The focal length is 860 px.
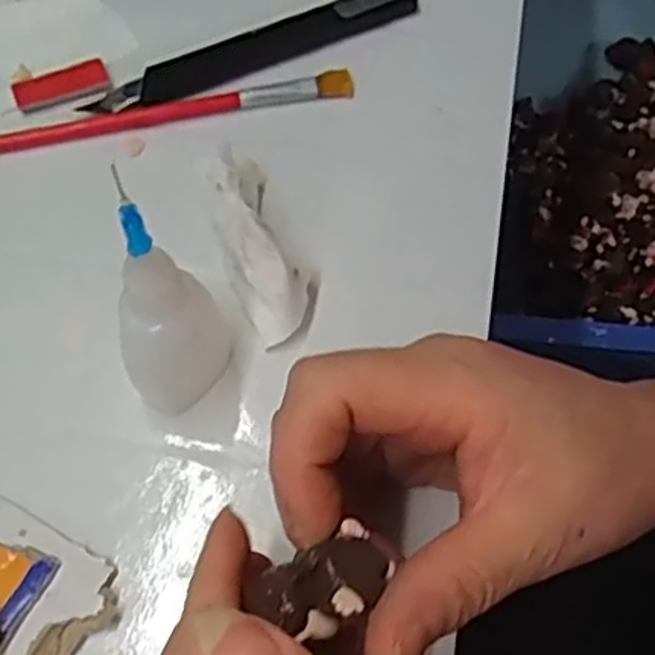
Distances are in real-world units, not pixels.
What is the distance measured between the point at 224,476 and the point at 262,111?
0.153m

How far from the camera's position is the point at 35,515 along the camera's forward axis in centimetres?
27.0

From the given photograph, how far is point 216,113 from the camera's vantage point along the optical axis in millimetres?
349

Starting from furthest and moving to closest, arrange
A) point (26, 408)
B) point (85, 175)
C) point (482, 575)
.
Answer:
point (85, 175) → point (26, 408) → point (482, 575)

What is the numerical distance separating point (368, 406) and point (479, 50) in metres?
0.215

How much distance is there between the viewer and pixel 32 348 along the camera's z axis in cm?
30.0

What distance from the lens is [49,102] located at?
1.146 ft

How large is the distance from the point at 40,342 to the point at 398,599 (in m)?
0.170

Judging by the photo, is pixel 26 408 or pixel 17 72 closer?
pixel 26 408

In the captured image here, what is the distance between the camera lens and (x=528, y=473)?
0.700 ft

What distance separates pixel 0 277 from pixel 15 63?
0.098 metres

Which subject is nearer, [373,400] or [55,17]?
[373,400]

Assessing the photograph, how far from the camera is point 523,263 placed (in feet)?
2.379

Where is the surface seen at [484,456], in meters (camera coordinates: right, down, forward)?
(0.039, 0.033, 0.213)

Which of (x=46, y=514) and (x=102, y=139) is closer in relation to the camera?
(x=46, y=514)

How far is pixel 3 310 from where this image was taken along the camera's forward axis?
1.010ft

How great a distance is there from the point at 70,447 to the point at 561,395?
0.524 feet

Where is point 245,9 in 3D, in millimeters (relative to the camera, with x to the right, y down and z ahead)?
(-35, -133, 380)

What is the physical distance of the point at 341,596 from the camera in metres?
0.190

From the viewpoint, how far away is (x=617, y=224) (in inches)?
27.92

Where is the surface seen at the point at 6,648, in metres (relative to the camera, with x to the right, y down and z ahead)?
(-0.095, 0.095, 0.245)

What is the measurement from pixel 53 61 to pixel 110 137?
0.047 metres

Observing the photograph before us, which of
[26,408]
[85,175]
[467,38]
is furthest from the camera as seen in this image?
[467,38]
